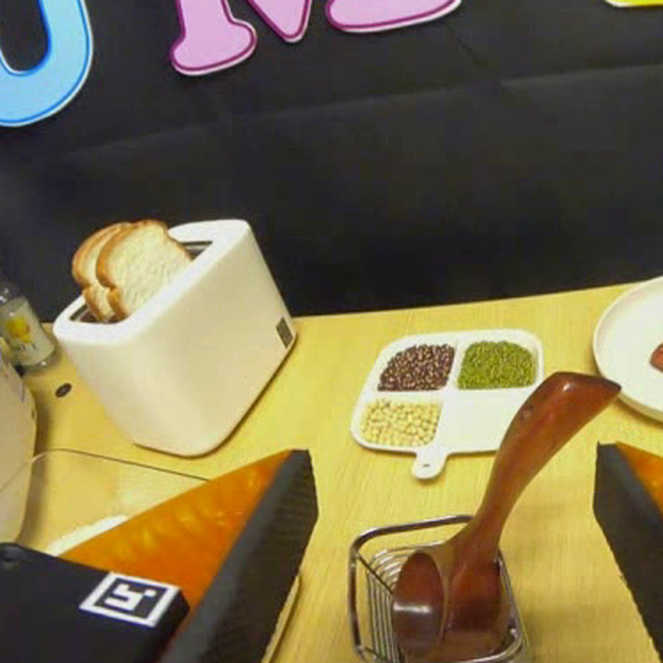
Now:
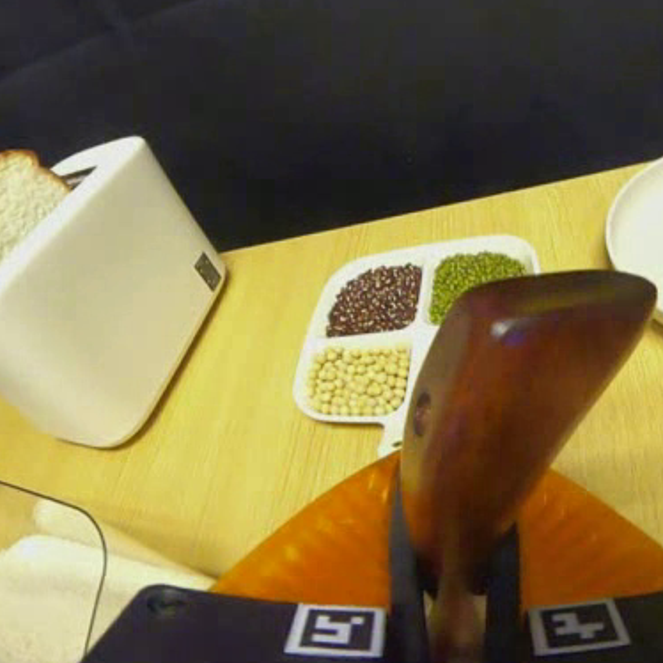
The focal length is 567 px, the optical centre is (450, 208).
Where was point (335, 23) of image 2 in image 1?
[407, 144]
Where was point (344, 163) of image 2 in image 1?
[399, 256]
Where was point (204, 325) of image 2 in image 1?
[277, 372]
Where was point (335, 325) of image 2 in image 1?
[385, 383]
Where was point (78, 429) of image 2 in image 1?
[169, 440]
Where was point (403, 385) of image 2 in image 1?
[433, 428]
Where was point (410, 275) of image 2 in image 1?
[445, 353]
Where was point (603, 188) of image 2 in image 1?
[600, 301]
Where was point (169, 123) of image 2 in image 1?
[258, 208]
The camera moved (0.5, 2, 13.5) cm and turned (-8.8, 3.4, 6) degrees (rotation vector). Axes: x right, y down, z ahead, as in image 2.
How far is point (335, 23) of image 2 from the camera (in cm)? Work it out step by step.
In image 1: (407, 144)
Lens distortion: too large to triangulate
Depth by eye ≈ 49.5 cm
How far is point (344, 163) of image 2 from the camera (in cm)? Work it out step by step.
In image 1: (399, 256)
Lens distortion: too large to triangulate
Depth by eye ≈ 57.9 cm
